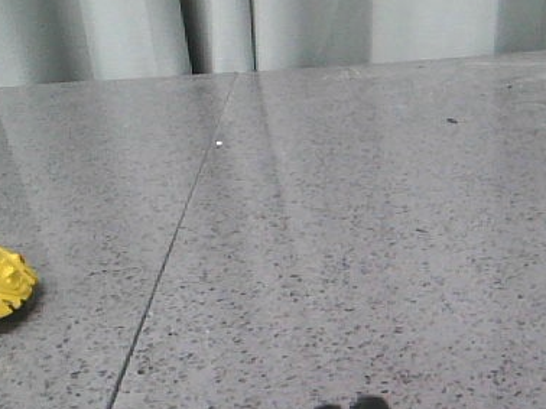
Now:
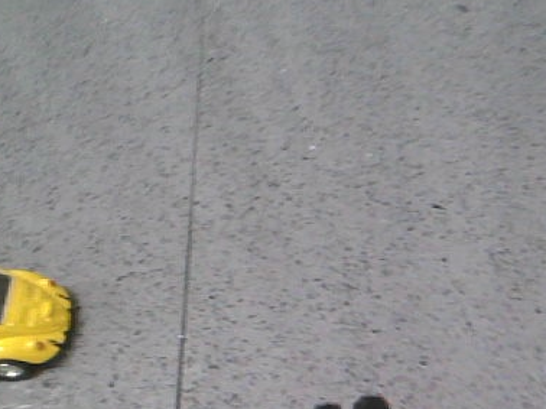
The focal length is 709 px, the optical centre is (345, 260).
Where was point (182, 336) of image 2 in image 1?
[145, 312]
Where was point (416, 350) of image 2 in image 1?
[390, 323]
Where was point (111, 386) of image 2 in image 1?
[59, 347]
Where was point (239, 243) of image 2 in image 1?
[218, 252]
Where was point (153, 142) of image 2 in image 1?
[151, 191]
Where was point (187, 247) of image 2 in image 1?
[165, 254]
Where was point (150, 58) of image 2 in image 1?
[162, 146]
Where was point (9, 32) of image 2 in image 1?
[38, 132]
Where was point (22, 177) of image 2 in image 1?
[18, 211]
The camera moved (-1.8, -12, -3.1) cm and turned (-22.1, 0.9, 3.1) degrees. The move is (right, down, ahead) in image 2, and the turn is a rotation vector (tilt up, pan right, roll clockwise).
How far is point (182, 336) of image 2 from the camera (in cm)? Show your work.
In image 1: (145, 312)
Lens distortion: small
Without the rotation = (145, 312) rotated by (22.1, -0.9, -3.1) degrees = (119, 43)
Parallax in y = 43 - 336 = -293 px
Pixels from centre = 43 - 260 = -217 px
Depth = (focal length × move down - pixels from centre × move ahead) / parallax = (709 × (-12) - (-217) × (-3.1)) / (-293) = (-8508 - 672.7) / (-293) = -9180.7 / (-293) = 31.3 cm
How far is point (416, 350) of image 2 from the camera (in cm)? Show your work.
In image 1: (390, 323)
Lens distortion: small
Without the rotation = (390, 323) rotated by (22.1, -0.9, -3.1) degrees = (376, 41)
Parallax in y = 41 - 350 = -309 px
Pixels from centre = 41 - 260 = -219 px
Depth = (focal length × move down - pixels from centre × move ahead) / parallax = (709 × (-12) - (-219) × (-3.1)) / (-309) = (-8508 - 678.9) / (-309) = -9186.9 / (-309) = 29.7 cm
